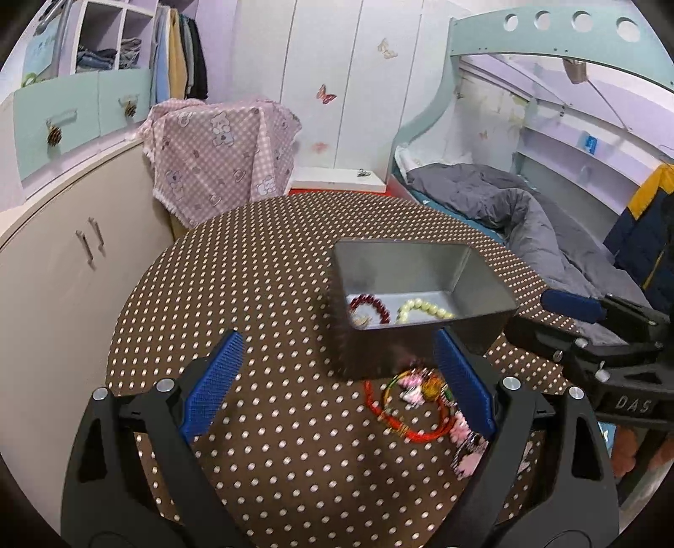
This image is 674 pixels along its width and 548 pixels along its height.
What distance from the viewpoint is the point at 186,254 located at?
274 mm

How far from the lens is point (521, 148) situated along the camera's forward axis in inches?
63.15

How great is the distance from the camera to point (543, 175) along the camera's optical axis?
1450 millimetres

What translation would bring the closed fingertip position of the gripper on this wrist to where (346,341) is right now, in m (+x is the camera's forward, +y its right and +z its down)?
(0.027, 0.005, 0.015)

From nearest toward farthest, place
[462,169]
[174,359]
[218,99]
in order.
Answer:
[174,359] < [218,99] < [462,169]

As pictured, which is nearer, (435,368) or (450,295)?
(435,368)

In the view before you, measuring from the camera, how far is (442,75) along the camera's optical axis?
1.295m

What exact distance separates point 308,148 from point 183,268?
1.471 metres

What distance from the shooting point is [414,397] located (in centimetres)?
16.6

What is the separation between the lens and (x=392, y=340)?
0.500 ft

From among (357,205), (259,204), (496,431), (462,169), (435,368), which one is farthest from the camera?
(462,169)

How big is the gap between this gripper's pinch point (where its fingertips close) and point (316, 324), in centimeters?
9.6

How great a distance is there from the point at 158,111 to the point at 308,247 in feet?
3.050

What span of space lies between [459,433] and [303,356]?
0.135 metres

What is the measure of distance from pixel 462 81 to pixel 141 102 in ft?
6.104

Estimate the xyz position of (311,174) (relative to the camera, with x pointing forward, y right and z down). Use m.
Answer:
(1.482, -0.155, -0.515)

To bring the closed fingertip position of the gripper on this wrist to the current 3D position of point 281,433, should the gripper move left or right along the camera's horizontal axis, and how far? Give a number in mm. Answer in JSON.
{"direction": "left", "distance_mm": 37}

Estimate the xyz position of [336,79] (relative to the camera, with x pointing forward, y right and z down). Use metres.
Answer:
(1.286, -0.008, -1.089)

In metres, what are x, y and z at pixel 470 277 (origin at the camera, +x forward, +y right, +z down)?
(0.236, 0.131, 0.016)

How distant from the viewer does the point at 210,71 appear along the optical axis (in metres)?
1.044

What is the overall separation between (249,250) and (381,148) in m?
1.541

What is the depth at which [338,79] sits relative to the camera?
1287mm

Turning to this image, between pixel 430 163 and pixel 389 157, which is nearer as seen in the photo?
pixel 430 163

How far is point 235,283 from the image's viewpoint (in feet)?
0.821

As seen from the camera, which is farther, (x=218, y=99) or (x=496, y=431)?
(x=218, y=99)

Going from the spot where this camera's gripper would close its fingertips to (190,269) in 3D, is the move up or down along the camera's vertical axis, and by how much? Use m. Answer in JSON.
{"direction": "up", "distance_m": 0.026}

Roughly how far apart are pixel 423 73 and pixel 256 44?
1052 millimetres
